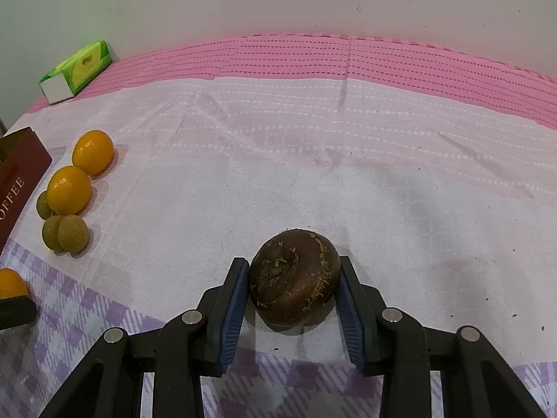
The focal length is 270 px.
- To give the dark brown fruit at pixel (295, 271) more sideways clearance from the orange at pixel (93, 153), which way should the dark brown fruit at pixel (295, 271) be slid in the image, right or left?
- right
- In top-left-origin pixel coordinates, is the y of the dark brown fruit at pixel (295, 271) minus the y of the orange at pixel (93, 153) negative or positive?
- positive
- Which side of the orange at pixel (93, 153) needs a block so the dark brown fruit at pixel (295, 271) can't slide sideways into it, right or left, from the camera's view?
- right
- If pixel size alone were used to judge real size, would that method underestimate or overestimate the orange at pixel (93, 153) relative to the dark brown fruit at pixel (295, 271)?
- underestimate
